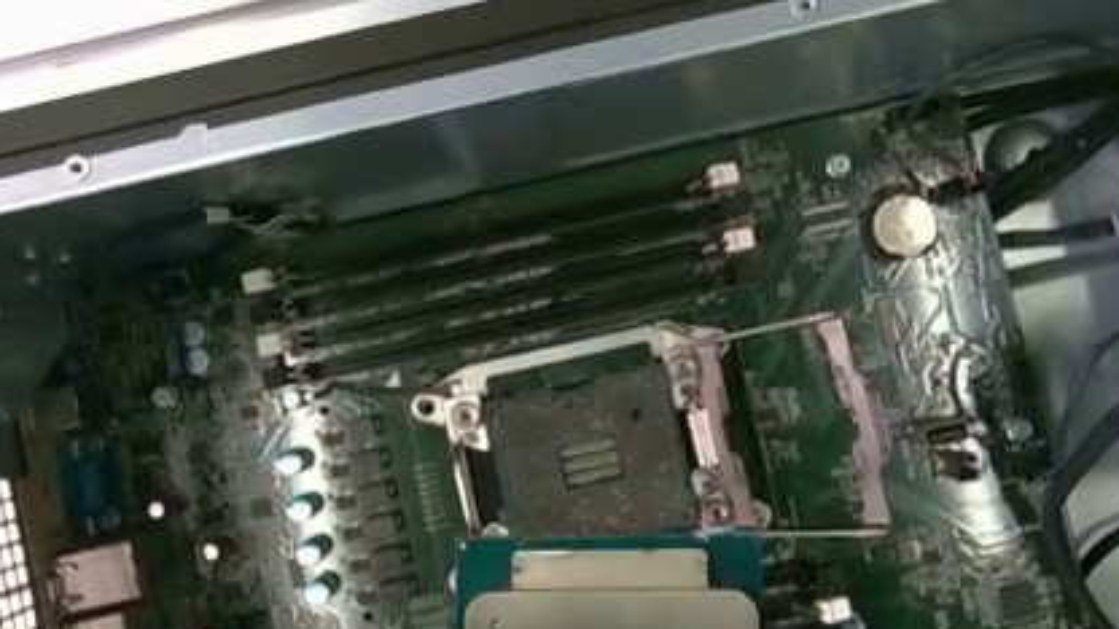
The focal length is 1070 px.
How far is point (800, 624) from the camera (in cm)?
32.8
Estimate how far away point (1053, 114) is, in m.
0.36
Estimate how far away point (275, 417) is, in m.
0.34
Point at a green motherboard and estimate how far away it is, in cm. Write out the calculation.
Pixel: (824, 243)
Opposite edges: (137, 565), (1040, 436)
Span in the image = sqrt((1040 - 137)^2 + (565 - 436)^2) = 912 px
True span ≈ 28.3 cm
Depth = focal length * true span / span in the image = 1070 * 28.3 / 912 = 33.2 cm
